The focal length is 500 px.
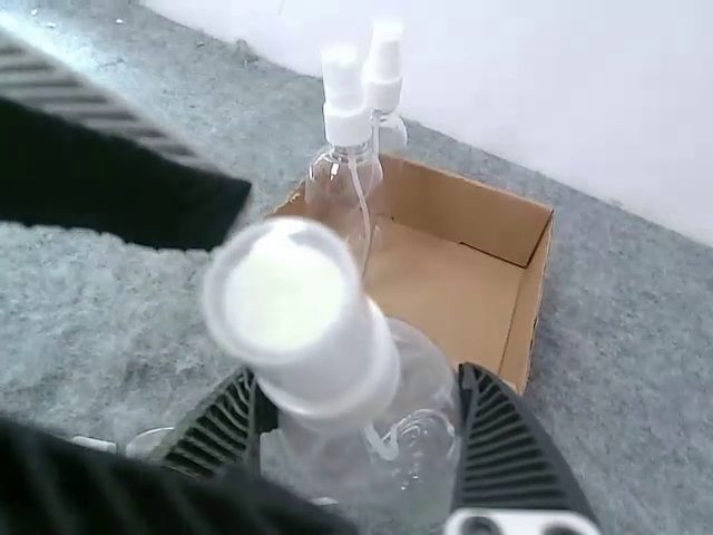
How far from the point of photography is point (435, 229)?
0.45 metres

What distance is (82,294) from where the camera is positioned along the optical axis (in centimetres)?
36.0

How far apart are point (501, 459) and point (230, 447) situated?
0.05 metres

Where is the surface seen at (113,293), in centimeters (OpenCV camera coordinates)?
(-18.3, 1.7, 36.4)

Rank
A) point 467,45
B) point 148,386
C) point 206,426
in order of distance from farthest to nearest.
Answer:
point 467,45, point 148,386, point 206,426

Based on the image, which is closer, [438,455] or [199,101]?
[438,455]

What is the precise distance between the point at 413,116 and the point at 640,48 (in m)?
0.24

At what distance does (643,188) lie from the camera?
52.1cm

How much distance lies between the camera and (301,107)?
22.93 inches

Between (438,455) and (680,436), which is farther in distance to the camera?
(680,436)

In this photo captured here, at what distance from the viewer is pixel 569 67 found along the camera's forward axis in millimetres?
486

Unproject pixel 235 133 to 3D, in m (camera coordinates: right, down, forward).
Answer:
(-0.138, -0.144, 0.531)

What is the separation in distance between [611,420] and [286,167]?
360mm

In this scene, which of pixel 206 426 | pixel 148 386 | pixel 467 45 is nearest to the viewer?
pixel 206 426

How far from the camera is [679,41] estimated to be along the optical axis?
430 millimetres

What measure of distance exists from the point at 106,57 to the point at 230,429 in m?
0.64

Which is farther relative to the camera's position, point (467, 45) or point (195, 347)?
point (467, 45)

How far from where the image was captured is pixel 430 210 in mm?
438

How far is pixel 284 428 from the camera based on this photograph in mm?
112

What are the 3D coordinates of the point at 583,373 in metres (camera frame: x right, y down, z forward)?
(0.159, 0.077, 0.370)

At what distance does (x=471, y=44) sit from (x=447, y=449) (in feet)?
1.61

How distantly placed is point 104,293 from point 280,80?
1.171 ft

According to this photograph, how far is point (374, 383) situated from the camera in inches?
3.94
